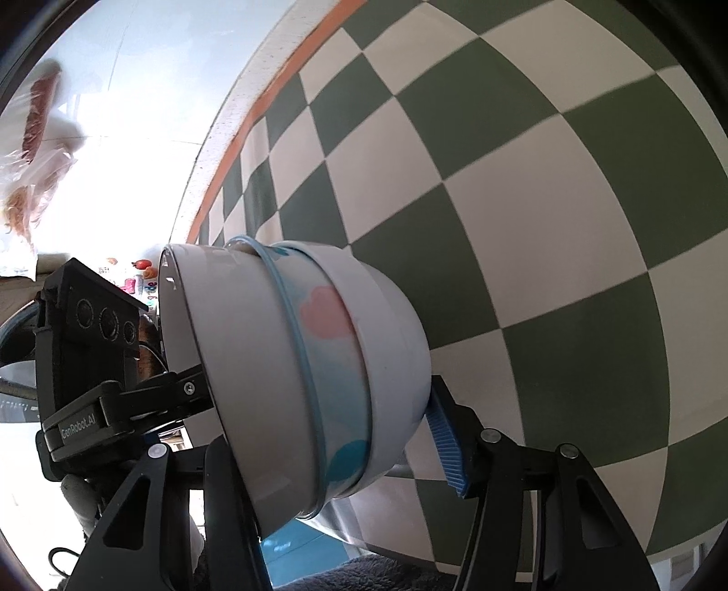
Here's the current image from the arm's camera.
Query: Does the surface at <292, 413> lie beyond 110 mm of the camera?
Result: No
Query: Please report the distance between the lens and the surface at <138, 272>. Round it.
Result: 60 cm
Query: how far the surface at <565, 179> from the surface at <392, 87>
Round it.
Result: 12 cm
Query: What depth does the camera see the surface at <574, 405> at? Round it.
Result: 9 cm
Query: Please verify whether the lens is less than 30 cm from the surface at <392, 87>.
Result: Yes
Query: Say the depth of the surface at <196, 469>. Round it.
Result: 6 cm
